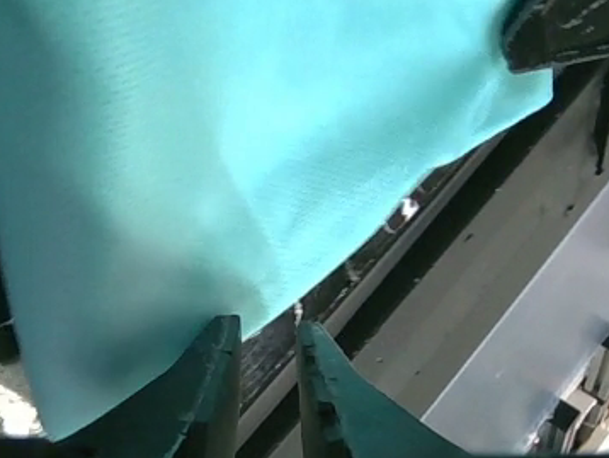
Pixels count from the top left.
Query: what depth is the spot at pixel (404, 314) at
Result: 28.9 cm
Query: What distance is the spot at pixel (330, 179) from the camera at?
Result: 17.3 cm
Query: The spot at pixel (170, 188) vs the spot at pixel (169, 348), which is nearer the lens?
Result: The spot at pixel (170, 188)
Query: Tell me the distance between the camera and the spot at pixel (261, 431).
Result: 24.9 cm
